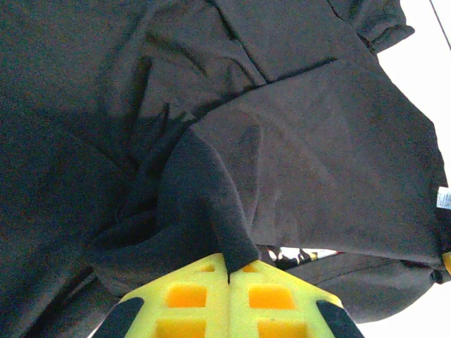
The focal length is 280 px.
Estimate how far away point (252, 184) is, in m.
0.23
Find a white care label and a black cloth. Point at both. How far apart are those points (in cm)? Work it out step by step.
White care label: at (444, 196), depth ~ 33.1 cm
Black cloth: at (177, 132), depth ~ 22.3 cm
Gap across the image ~ 31.2 cm
Depth gap = 33.1 - 22.3 = 10.8 cm
Total distance = sqrt(gap across the image**2 + depth gap**2) = sqrt(31.2**2 + 10.8**2) = 33.0 cm
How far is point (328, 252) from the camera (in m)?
0.26
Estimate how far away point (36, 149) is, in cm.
19.2
